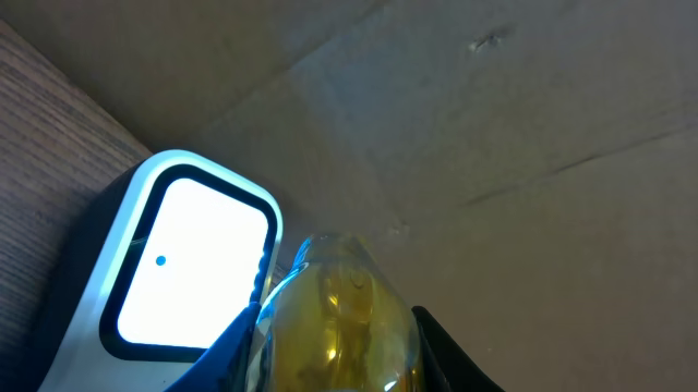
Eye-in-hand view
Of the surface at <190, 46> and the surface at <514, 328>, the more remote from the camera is the surface at <514, 328>.
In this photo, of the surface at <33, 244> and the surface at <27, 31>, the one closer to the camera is the surface at <33, 244>.
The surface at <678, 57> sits 17.1 cm from the camera.
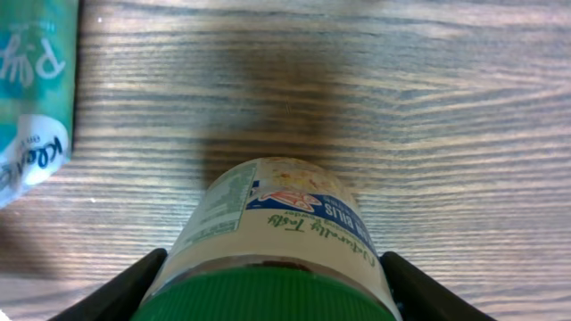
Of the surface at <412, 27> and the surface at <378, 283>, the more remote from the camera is the surface at <412, 27>.
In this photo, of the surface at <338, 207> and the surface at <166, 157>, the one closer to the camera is the surface at <338, 207>.
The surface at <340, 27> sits 9.6 cm from the camera.
